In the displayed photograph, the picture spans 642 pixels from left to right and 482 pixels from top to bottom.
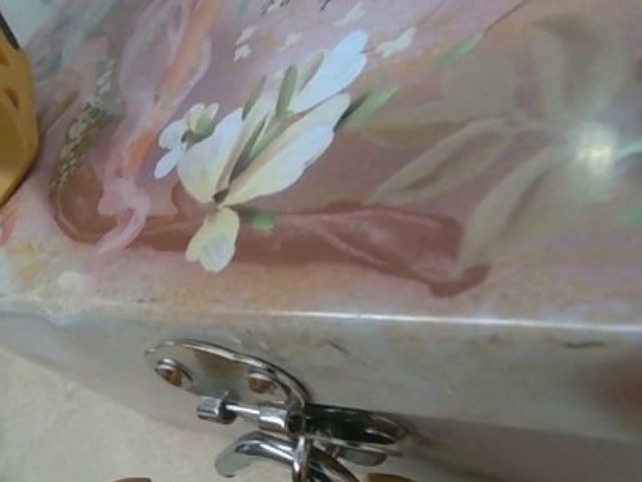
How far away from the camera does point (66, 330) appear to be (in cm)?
8.1

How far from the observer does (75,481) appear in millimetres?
188

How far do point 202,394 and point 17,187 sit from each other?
0.064m

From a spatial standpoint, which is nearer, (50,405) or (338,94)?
(338,94)

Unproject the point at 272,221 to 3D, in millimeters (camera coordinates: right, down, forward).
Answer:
(-5, -2, 59)

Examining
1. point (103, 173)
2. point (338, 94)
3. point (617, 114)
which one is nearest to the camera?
point (617, 114)

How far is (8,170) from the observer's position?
0.360 ft

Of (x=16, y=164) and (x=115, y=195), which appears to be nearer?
(x=115, y=195)

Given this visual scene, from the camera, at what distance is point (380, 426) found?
70 mm

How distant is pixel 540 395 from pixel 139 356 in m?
0.053

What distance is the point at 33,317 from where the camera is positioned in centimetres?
8.4

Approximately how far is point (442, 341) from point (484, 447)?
0.035m

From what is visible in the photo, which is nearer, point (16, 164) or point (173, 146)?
point (173, 146)

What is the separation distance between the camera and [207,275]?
61 mm

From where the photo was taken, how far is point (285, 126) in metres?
0.067

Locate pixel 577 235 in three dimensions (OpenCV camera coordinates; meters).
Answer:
(0.016, 0.000, 0.039)

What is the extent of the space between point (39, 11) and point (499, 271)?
0.729m

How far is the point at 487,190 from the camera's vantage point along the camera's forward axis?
0.046 m

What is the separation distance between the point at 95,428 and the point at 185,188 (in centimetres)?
15.4

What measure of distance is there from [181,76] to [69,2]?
99 mm

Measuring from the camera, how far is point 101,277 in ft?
0.242

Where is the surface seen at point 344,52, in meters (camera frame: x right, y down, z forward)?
(0.002, -0.020, 0.068)

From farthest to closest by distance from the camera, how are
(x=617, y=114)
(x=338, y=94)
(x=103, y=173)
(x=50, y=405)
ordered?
(x=50, y=405) → (x=103, y=173) → (x=338, y=94) → (x=617, y=114)
